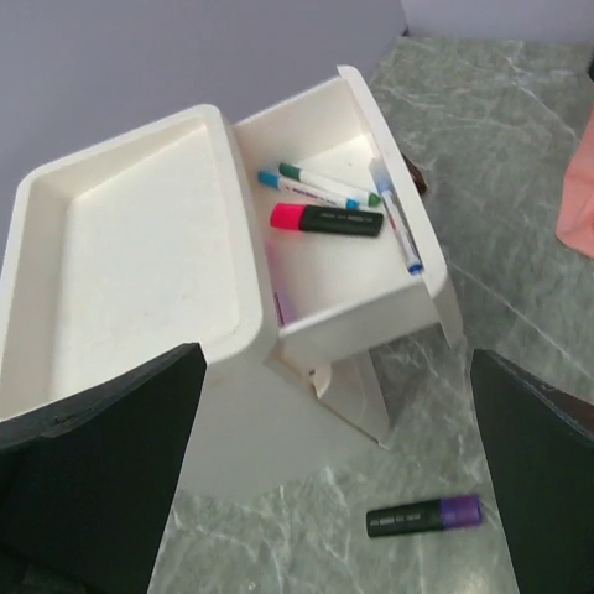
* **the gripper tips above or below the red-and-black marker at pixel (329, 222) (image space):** below
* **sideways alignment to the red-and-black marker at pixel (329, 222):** left: 2.0 cm
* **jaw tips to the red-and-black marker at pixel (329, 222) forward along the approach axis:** 24.0 cm
